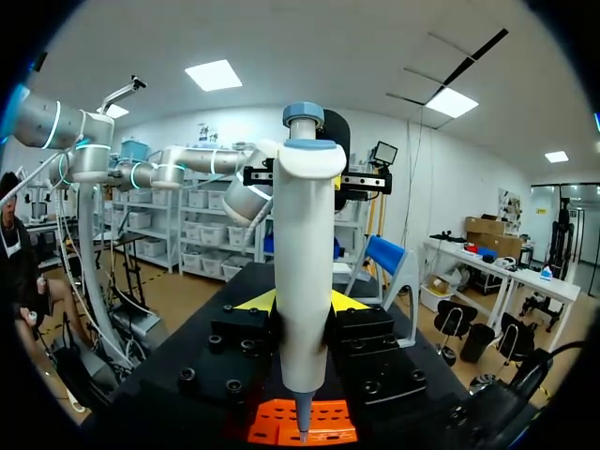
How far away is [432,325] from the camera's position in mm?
1539

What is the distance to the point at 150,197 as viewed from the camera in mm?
2522

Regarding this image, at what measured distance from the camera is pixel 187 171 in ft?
7.434

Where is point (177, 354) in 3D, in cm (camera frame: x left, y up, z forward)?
(28.8, -30.9, 30.1)

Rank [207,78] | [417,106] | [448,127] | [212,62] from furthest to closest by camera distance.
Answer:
1. [448,127]
2. [417,106]
3. [207,78]
4. [212,62]

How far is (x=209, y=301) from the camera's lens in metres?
0.587

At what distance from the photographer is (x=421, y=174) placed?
2635mm

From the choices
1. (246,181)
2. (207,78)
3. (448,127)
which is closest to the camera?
(246,181)

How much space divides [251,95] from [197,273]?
2.605m

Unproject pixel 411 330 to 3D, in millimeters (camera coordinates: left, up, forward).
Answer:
(-281, -291, 403)

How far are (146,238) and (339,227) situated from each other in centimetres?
314.8

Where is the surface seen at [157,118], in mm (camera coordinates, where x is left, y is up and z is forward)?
(2915, 1999, 2733)

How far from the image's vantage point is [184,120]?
2.726 m

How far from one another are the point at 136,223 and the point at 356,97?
382.8cm

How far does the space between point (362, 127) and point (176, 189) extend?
2703 millimetres

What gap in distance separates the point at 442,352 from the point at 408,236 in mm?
1918

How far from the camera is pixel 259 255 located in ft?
7.410

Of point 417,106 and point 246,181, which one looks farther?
point 417,106

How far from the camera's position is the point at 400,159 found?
2.631 meters

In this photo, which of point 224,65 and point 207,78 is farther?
point 207,78

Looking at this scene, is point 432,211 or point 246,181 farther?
point 432,211

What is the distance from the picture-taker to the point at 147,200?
2465mm

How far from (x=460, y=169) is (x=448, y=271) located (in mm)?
1795
